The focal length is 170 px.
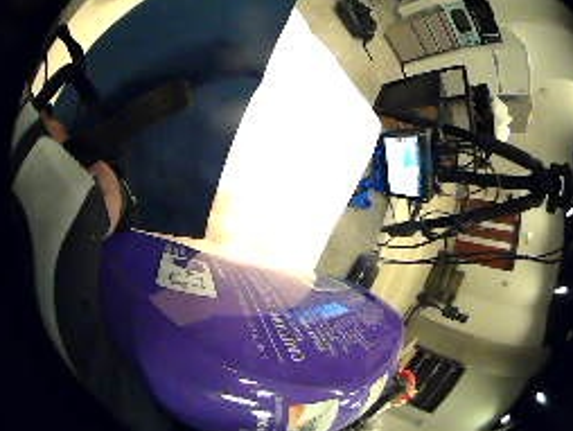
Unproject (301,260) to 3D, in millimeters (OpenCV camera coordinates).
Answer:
(20, 66, 247)

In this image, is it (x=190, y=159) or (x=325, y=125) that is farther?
(x=325, y=125)

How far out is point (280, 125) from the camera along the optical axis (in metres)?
0.186

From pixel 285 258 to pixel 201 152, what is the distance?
16.4 cm

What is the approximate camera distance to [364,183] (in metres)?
0.281

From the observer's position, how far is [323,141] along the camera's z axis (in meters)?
0.219

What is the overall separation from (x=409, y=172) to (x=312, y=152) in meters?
0.196

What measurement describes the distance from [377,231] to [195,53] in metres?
0.419

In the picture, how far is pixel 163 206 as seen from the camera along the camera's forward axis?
142mm

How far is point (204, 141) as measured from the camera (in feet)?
0.476

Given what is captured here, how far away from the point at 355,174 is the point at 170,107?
10.30 inches

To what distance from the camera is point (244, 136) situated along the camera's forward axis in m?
0.171

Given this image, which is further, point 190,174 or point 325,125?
point 325,125

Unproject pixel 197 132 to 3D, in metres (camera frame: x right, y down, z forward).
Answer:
(-0.086, -0.074, 0.139)

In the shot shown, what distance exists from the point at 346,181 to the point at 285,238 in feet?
0.421

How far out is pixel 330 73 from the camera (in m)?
0.196

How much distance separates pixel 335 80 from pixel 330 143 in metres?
0.106

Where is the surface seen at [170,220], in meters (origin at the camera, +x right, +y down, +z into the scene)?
(-0.112, 0.008, 0.149)

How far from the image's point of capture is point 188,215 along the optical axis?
159mm

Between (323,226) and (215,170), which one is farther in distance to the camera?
(323,226)

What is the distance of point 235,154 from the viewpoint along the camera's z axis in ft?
0.566
